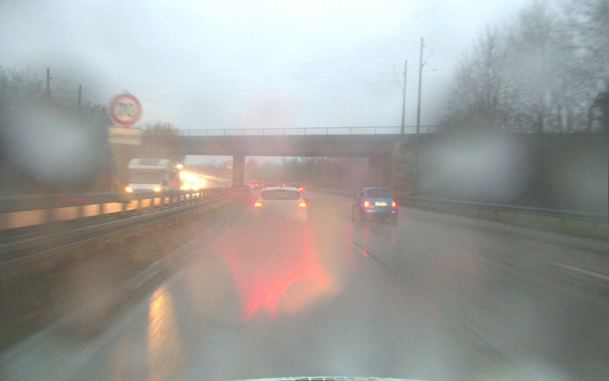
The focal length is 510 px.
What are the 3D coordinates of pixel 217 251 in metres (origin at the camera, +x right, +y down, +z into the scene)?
(-2.24, 1.48, 12.40)

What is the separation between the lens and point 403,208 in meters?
21.4

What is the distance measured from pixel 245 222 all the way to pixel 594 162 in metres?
18.9

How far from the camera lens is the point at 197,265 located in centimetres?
1234

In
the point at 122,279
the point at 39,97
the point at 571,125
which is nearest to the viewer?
the point at 122,279

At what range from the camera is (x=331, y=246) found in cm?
1446

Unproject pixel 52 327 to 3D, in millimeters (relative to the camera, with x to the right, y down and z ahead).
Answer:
(-2646, 1373, 5266)

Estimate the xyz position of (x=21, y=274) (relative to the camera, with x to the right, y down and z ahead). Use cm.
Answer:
(-424, 122, 753)

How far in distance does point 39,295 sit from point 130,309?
1.22 meters

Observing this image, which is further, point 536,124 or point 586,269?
point 536,124

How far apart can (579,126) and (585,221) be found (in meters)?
6.68

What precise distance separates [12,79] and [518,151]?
89.2ft

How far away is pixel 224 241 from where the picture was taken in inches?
571

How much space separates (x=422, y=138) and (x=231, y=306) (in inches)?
1667

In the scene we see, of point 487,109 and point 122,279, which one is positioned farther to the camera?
point 487,109

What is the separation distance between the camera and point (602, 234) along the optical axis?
16.5 metres

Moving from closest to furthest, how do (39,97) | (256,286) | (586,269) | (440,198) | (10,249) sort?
(10,249) < (586,269) < (39,97) < (256,286) < (440,198)

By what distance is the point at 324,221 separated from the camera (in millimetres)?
14505

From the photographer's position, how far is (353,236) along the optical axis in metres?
21.4

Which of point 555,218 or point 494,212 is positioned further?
point 494,212

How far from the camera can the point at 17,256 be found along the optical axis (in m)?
6.30

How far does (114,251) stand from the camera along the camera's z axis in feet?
34.0

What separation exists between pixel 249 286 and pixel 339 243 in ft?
9.11
